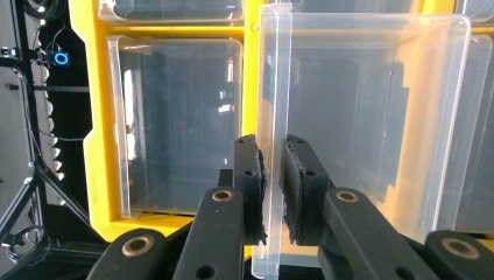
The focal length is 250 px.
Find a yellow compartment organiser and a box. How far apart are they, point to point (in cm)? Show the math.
Yellow compartment organiser: pixel (93, 29), depth ≈ 14.3 cm
Box: pixel (177, 75), depth ≈ 15.9 cm
Offset across the image ≈ 4.9 cm
Depth offset = 15.9 - 14.3 = 1.6 cm
Straight-line distance = sqrt(offset across the image^2 + depth offset^2) = sqrt(4.9^2 + 1.6^2) = 5.2 cm
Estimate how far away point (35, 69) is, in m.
1.224
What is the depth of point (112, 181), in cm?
15.9
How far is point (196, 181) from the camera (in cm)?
17.3
